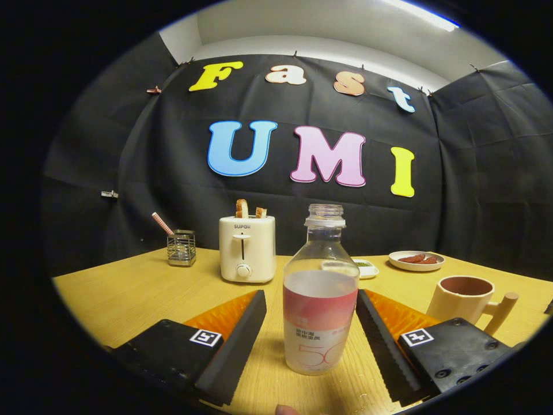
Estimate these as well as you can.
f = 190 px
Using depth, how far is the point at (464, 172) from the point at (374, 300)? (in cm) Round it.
Close to 121 centimetres.
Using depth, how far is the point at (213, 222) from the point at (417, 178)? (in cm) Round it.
Close to 105 centimetres.
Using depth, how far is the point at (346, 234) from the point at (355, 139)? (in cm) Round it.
Close to 51 centimetres.
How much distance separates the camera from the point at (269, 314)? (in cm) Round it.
That's 25 centimetres.
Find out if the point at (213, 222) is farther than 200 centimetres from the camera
nope
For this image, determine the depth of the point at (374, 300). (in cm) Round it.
The camera is 11 centimetres from the point at (374, 300).
